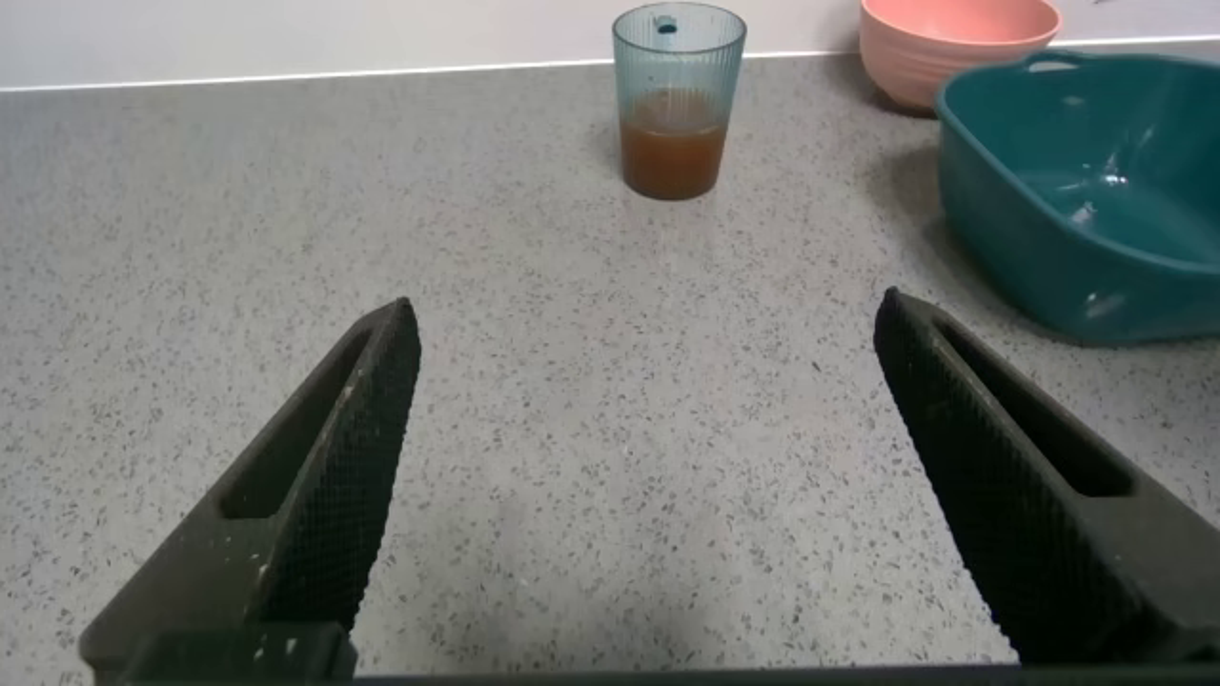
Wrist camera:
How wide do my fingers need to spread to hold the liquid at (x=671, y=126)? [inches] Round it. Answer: The liquid at (x=671, y=126): about 3 in.
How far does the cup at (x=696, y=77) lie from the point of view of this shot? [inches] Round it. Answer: Around 15 in.
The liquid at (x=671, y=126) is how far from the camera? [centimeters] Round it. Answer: It's 39 cm away.
